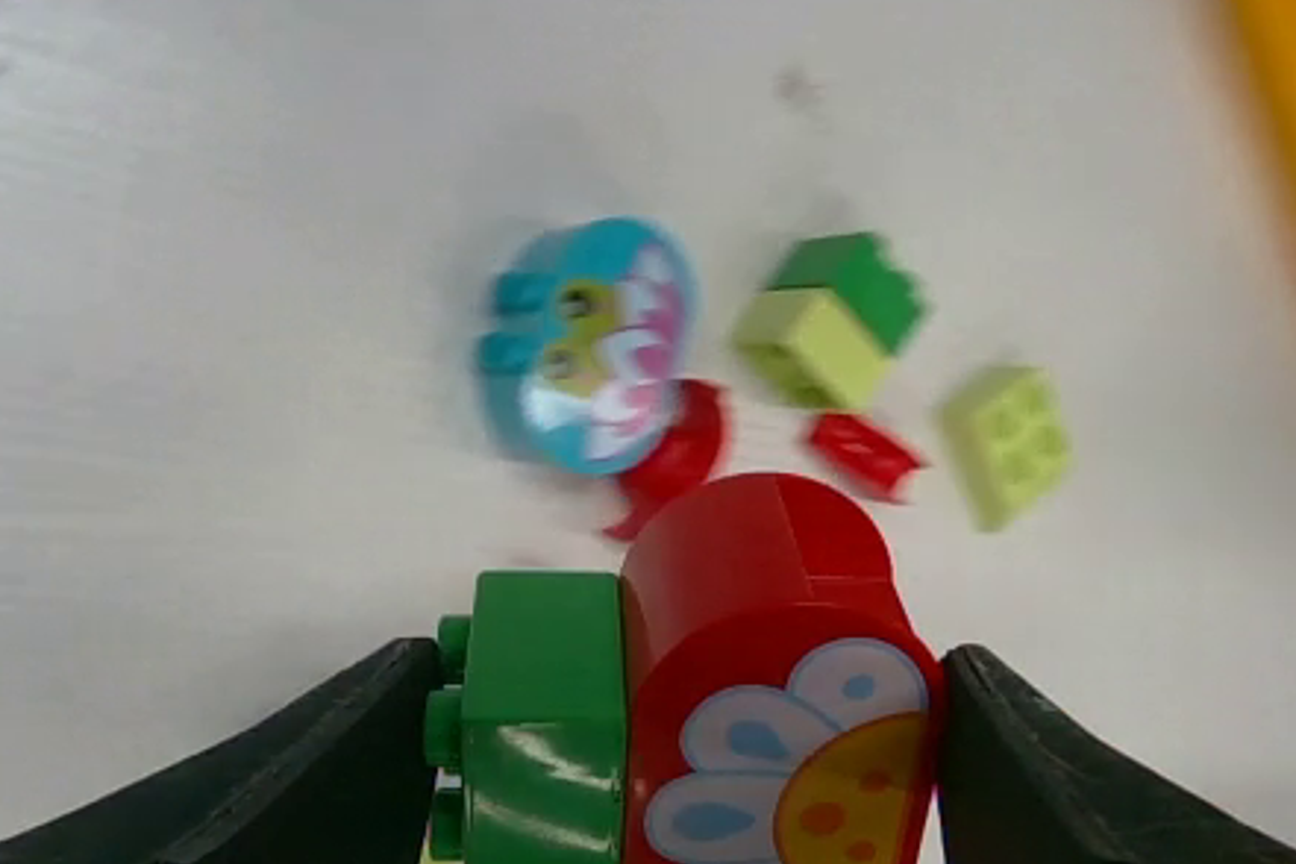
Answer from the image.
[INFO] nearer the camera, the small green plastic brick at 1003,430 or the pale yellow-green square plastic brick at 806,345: The pale yellow-green square plastic brick
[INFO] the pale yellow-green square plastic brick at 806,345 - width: 4.4 centimeters
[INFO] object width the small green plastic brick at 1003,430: 3.7 centimeters
